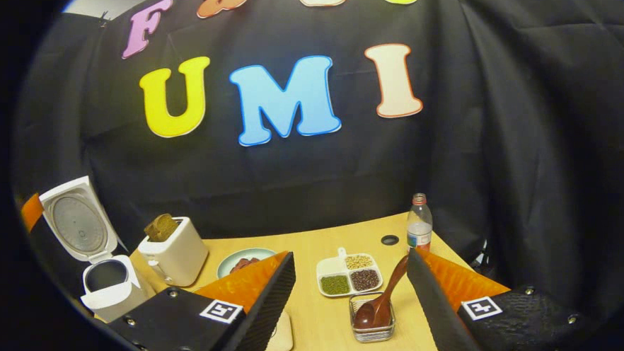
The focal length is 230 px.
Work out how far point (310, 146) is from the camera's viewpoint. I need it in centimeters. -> Around 74.6 cm.
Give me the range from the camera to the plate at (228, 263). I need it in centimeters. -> Around 60.8 cm.
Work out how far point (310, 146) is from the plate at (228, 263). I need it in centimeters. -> Around 49.6 cm.
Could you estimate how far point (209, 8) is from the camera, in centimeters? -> Around 57.9 cm.
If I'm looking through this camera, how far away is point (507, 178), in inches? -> Around 21.6 in.
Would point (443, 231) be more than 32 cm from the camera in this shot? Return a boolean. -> True
